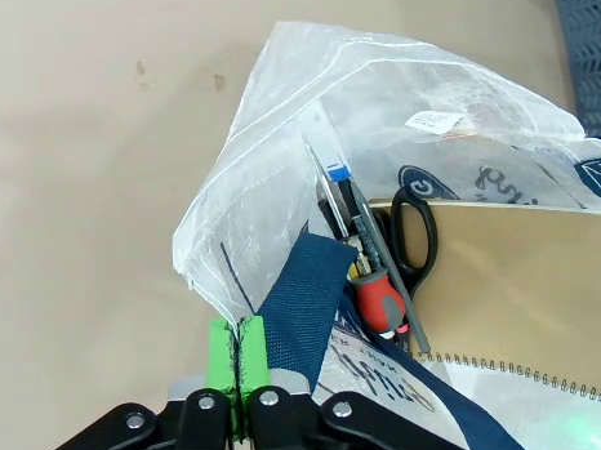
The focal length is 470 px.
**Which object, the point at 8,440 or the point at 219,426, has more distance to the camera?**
The point at 8,440.

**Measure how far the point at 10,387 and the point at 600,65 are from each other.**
60.0 cm.

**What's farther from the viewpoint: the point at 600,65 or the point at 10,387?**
The point at 600,65.

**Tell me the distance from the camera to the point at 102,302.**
32.8 cm.

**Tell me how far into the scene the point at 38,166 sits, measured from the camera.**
30.1 cm.

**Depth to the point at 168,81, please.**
31.9 cm.

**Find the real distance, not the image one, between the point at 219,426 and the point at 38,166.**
28.4 cm.

